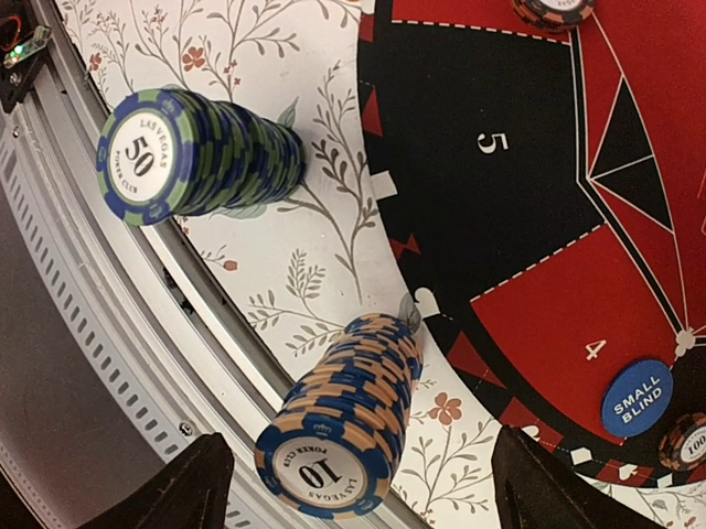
### How far does pixel (237, 256) lie from the point of view of this shot (inches)? Leave out the unit.
7.5

### which is nearer, pixel (50, 381) or pixel (215, 471)
pixel (215, 471)

### Length of the straight line joining pixel (237, 256) and pixel (105, 481) (inches)? Leave out the unit.
10.6

### Estimate the distance between the camera and pixel (420, 499). Measure in inches. Leave out the unit.
7.6

### Report the depth value at pixel (175, 171). Measure in inches. Leave out the unit.
3.5

### Please tell me whether pixel (105, 481) or pixel (560, 443) is farther from the camera.
pixel (105, 481)

### How much distance lies between pixel (560, 443) and pixel (50, 381), point to point (inches)? Leave out the unit.
15.3

